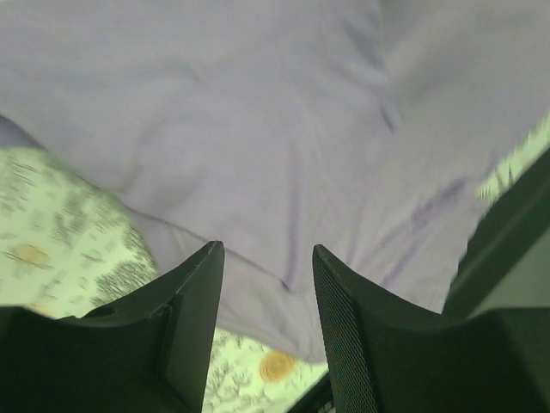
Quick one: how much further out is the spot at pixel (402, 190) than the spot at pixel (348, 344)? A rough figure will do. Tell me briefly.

That's about 10 in.

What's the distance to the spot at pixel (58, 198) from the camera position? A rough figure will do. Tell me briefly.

Maybe 8 in.

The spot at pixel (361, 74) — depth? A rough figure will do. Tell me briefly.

I'd say 11 in.

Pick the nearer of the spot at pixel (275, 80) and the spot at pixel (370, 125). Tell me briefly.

The spot at pixel (275, 80) is nearer the lens.

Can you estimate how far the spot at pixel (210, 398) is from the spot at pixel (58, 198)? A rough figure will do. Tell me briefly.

Around 8 in.

